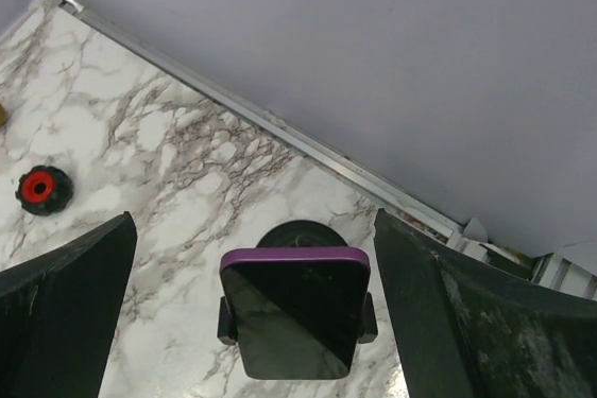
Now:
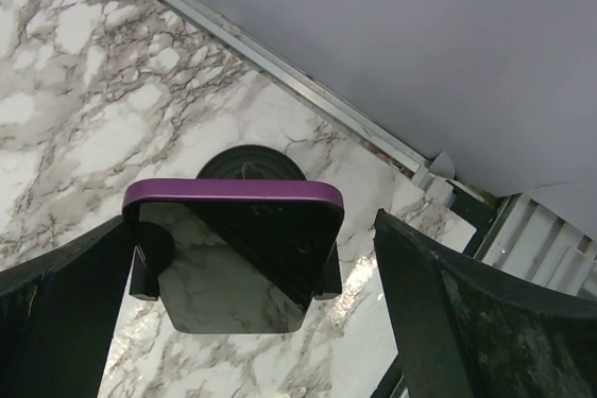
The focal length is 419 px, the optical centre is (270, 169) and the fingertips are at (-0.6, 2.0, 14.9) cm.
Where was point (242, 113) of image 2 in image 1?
[291, 192]
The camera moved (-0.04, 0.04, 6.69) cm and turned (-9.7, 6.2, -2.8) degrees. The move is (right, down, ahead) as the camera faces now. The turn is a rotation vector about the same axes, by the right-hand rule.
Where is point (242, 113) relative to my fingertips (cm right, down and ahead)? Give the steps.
Same point in image 1: (291, 192)
Lens distortion: small
Without the rotation = (291, 192) rotated by (9.7, -6.2, 2.8) degrees = (246, 121)
Shift in y = 121 - 113 = 8 px, too small to triangulate
Depth ≈ 40.4 cm
Right of the camera = (x - centre x) * depth / focal length = (242 - 270) * 40.4 / 419 = -2.7 cm
Down from the camera = (y - centre y) * depth / focal length = (113 - 169) * 40.4 / 419 = -5.4 cm
Offset = (right, down, depth) - fingertips = (-2.7, -5.4, 40.4) - (-0.6, 2.0, 14.9) = (-2.1, -7.4, 25.5) cm
Between the fingers? no
